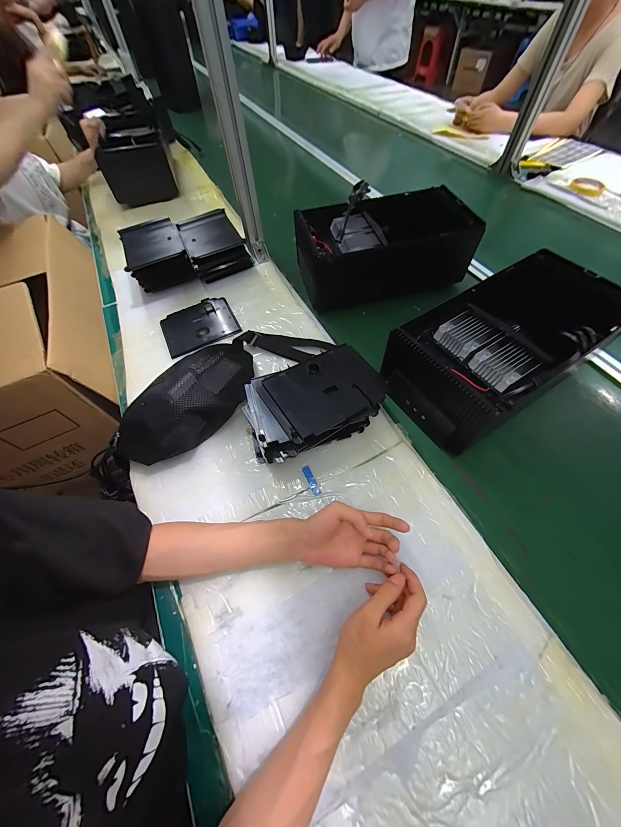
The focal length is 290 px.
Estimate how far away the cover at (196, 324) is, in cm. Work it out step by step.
Opposite edges: (165, 339), (233, 312)
Real span ≈ 16.1 cm
Span in pixels = sqrt((233 - 165)^2 + (339 - 312)^2) = 73 px
Distance from the camera = focal length * real span / span in pixels = 290 * 16.1 / 73 = 64.0 cm
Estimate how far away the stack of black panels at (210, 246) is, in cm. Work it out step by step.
Opposite edges: (203, 214), (227, 276)
Real span ≈ 17.3 cm
Span in pixels = sqrt((227 - 203)^2 + (276 - 214)^2) = 66 px
Distance from the camera = focal length * real span / span in pixels = 290 * 17.3 / 66 = 76.0 cm
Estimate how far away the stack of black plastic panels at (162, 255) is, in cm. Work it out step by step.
Opposite edges: (144, 222), (167, 289)
Real span ≈ 17.1 cm
Span in pixels = sqrt((167 - 144)^2 + (289 - 222)^2) = 71 px
Distance from the camera = focal length * real span / span in pixels = 290 * 17.1 / 71 = 69.8 cm
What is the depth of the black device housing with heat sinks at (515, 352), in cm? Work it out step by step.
Opposite edges: (406, 414), (598, 275)
Real span ≈ 39.6 cm
Span in pixels = sqrt((598 - 406)^2 + (414 - 275)^2) = 237 px
Distance from the camera = focal length * real span / span in pixels = 290 * 39.6 / 237 = 48.5 cm
